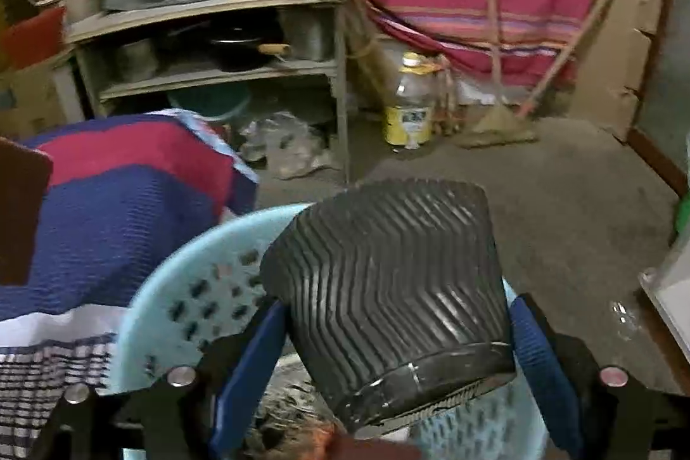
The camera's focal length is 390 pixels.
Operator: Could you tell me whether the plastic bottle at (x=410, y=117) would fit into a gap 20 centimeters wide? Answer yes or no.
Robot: yes
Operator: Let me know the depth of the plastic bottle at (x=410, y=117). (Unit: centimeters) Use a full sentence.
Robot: Relative to the camera, the plastic bottle at (x=410, y=117) sits at a depth of 119.1 centimeters.
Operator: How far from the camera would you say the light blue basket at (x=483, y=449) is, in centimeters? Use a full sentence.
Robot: The depth of the light blue basket at (x=483, y=449) is 20.5 centimeters.
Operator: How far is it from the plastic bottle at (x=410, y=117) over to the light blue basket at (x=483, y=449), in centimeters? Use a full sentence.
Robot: The distance separating the plastic bottle at (x=410, y=117) and the light blue basket at (x=483, y=449) is roughly 106.4 centimeters.
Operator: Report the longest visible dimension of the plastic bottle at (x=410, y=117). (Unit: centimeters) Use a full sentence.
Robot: Tip to tip, the plastic bottle at (x=410, y=117) measures about 31.0 centimeters.
